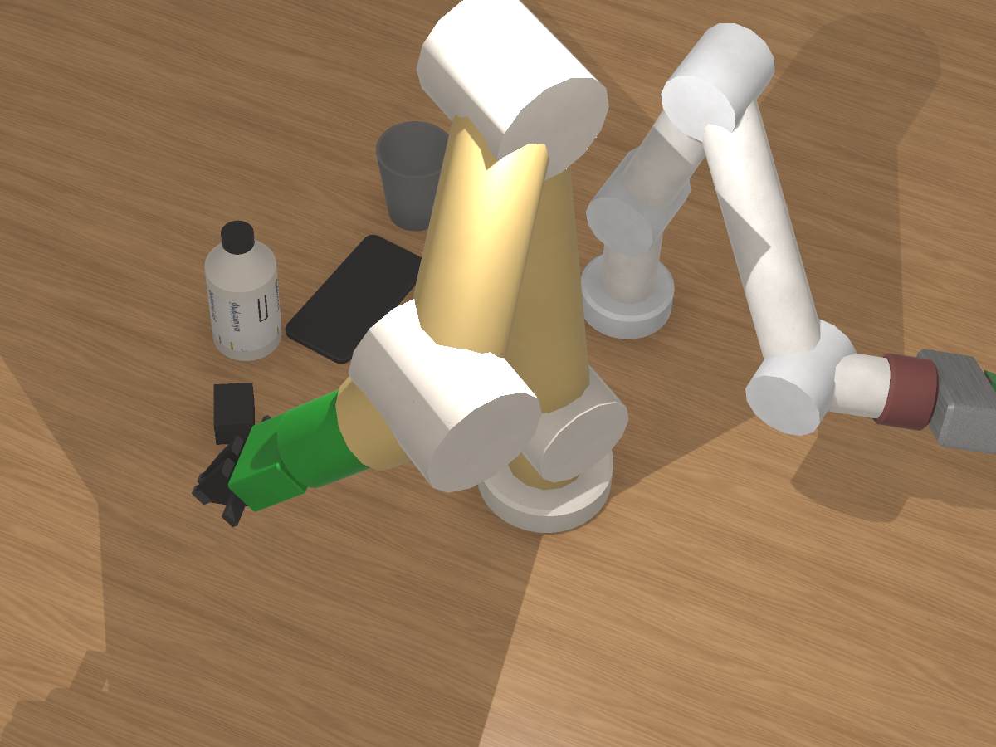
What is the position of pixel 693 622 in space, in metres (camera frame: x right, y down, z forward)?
(0.172, 0.219, 1.778)

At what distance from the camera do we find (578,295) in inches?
63.66

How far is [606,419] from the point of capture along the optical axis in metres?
1.742

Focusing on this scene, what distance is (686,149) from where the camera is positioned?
69.17 inches

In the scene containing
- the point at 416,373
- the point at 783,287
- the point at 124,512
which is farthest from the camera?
the point at 124,512

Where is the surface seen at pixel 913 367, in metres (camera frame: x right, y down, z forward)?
(0.354, -0.005, 1.728)

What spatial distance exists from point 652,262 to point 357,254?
0.993 feet

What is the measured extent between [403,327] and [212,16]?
3.109ft

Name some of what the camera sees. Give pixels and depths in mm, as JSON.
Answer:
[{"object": "bottle", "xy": [243, 295], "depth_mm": 1860}, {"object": "block", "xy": [233, 412], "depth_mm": 1862}]

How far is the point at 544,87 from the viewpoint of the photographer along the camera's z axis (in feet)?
4.460

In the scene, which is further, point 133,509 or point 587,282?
point 587,282

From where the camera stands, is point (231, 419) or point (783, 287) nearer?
point (783, 287)

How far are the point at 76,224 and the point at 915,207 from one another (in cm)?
85.6

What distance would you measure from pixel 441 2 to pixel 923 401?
81.0cm

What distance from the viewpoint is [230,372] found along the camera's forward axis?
6.329ft

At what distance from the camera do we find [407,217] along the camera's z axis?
6.646ft

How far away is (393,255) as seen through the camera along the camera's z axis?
2015 mm

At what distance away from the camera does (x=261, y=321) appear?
6.232 ft
